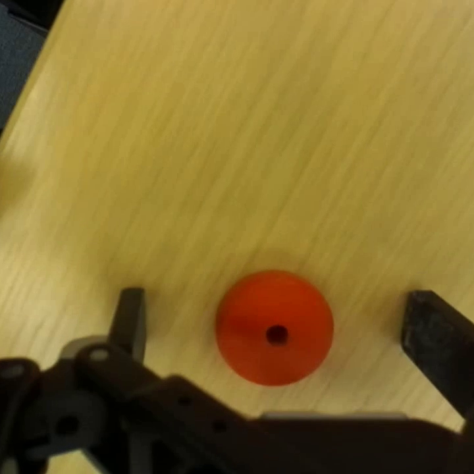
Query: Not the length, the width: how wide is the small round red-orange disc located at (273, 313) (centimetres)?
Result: 3.6 centimetres.
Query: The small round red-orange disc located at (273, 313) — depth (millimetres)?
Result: 149 millimetres.
